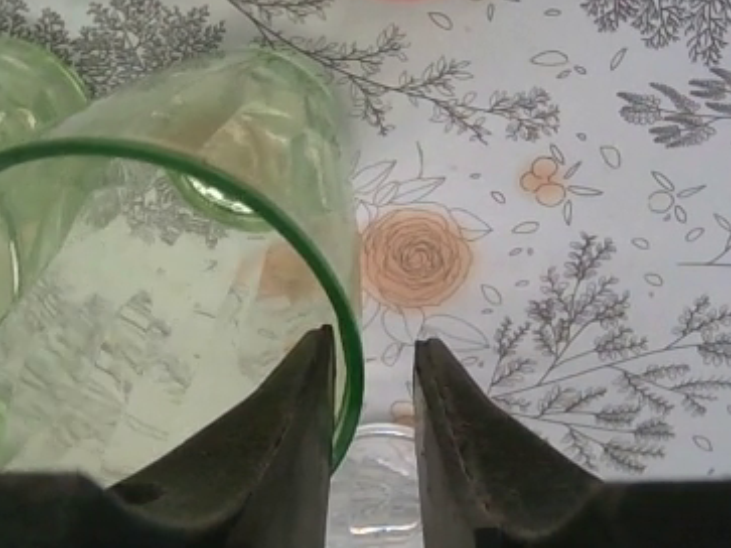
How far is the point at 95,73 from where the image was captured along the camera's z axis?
25.5 cm

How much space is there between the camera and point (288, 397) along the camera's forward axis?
0.359 ft

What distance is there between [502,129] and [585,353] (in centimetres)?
9.2

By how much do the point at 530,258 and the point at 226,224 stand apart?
4.20 inches

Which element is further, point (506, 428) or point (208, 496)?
point (506, 428)

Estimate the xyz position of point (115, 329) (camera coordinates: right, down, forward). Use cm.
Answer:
(-9.3, 2.1, 29.9)

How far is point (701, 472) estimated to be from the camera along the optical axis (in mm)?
310

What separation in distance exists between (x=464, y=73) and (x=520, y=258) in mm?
68

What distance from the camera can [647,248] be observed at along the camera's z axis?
0.27 meters

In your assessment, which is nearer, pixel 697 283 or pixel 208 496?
pixel 208 496

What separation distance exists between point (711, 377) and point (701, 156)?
0.09m

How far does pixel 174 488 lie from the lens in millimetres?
77

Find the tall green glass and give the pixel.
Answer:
[119,317]

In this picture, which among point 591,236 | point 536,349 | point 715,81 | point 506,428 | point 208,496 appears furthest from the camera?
point 536,349

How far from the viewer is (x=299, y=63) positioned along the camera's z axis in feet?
0.82

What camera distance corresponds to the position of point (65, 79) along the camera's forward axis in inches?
9.75

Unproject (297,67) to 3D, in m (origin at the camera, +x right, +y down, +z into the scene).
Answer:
(-0.022, -0.065, 0.249)

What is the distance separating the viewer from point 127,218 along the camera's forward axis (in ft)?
0.91
